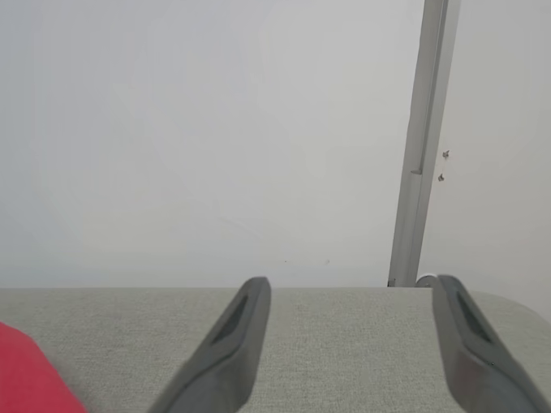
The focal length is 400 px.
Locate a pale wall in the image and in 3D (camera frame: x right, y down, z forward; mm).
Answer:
(147, 90), at (-156, -144, 531)

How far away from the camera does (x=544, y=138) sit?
0.611 meters

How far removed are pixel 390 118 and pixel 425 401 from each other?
1.243 ft

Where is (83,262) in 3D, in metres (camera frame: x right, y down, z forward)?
(-0.268, 0.080, 0.611)

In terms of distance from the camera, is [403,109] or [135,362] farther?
[403,109]

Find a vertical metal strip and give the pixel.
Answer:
(420, 114)

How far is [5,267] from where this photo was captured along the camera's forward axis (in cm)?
61.1

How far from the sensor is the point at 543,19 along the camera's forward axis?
0.549 meters

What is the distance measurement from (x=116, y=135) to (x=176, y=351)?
32.0 centimetres

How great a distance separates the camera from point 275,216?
1.945 ft

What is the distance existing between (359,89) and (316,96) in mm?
57

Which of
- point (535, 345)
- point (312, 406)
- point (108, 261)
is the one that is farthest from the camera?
point (108, 261)

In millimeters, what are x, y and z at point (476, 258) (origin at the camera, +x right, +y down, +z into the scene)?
(371, 97, 693)

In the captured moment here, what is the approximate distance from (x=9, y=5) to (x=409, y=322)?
0.563 meters

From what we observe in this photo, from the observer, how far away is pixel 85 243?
601mm

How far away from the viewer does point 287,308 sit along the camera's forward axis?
15.91 inches

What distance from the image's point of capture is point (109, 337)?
36.0cm

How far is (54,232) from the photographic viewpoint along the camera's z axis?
595mm

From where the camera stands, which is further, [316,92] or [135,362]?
[316,92]
